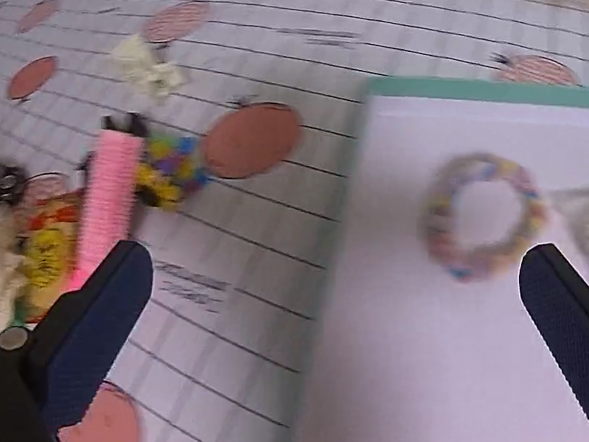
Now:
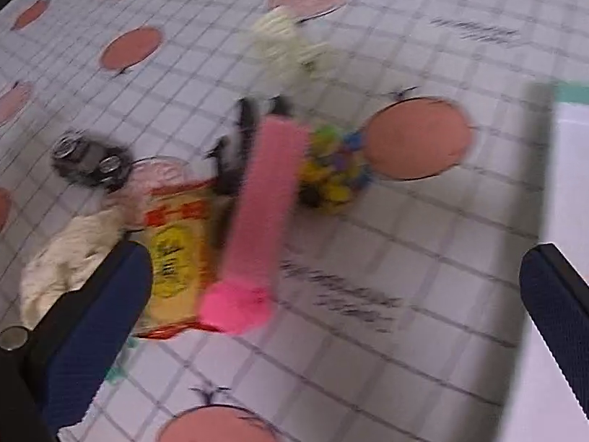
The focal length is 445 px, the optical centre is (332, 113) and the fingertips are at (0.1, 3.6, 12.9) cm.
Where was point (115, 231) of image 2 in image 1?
[8, 236]
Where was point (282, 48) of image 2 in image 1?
[135, 69]
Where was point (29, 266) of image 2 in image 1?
out of view
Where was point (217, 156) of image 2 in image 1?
[85, 168]
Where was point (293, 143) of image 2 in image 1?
[130, 152]
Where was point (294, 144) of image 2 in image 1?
[131, 153]
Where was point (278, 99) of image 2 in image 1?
[134, 115]
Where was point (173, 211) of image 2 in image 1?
[50, 216]
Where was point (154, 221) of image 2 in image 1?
[36, 225]
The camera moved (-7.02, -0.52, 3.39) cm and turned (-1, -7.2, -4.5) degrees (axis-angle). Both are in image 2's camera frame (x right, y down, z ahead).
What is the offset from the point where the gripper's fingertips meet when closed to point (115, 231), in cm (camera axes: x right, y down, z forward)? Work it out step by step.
Same point in image 1: (8, 236)
Lens distortion: too large to triangulate
Estimated depth ~ 22.9 cm
Right of the camera ~ -12.6 cm
Down from the camera ~ 6.8 cm
From the fingertips = (right, down, depth) - fingertips = (-12.6, 6.8, 22.9) - (0.1, 3.6, 12.9) = (-12.7, 3.2, 10.0) cm
Is that point where the fingertips would close? no
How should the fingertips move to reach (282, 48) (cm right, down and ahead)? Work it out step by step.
Same point in image 1: (135, 69)
Lens distortion: too large to triangulate
Estimated depth ~ 28.6 cm
Right of the camera = (x - centre x) * depth / focal length = (282 - 332) * 28.6 / 445 = -3.2 cm
Down from the camera = (y - centre y) * depth / focal length = (48 - 113) * 28.6 / 445 = -4.2 cm
From the fingertips = (right, down, depth) - fingertips = (-3.2, -4.2, 28.6) - (0.1, 3.6, 12.9) = (-3.3, -7.8, 15.7) cm
Is that point where the fingertips would close? no
